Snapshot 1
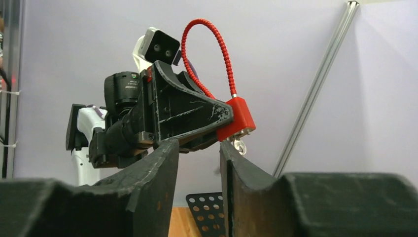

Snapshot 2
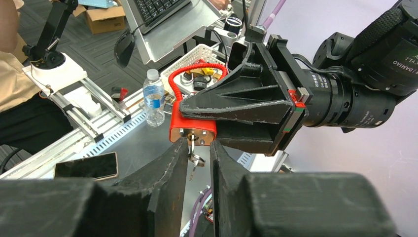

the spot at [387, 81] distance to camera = 18 cm
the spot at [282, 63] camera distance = 19 cm
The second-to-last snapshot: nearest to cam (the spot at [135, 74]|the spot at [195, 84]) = the spot at [195, 84]
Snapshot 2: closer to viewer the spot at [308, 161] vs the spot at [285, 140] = the spot at [285, 140]
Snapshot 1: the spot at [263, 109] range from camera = 87 cm
